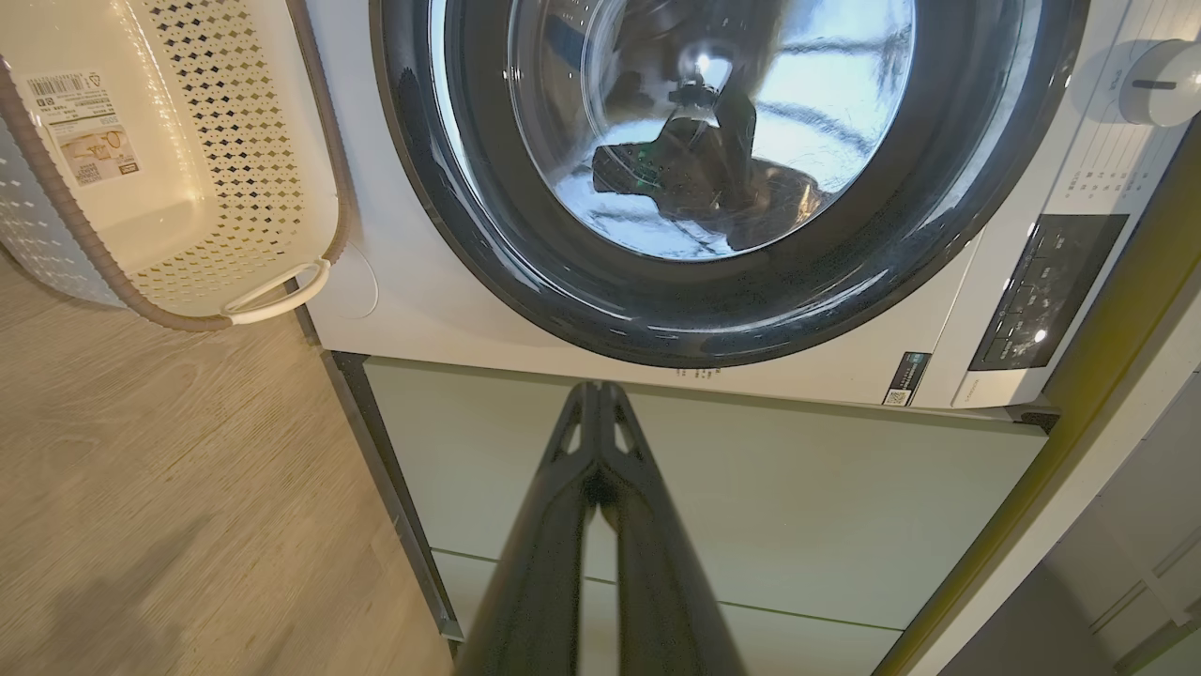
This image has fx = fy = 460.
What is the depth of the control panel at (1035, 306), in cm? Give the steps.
Actual size ≈ 14.2 cm
Edges: (1002, 370), (1085, 215)
Apparent size = √((1085 − 1002)² + (370 − 215)²) = 176 px
Depth = focal length × actual size / apparent size = 460 × 14.2 / 176 = 37.1 cm
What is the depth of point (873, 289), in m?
0.359
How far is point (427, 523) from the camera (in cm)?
74.3
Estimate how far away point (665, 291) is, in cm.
40.4
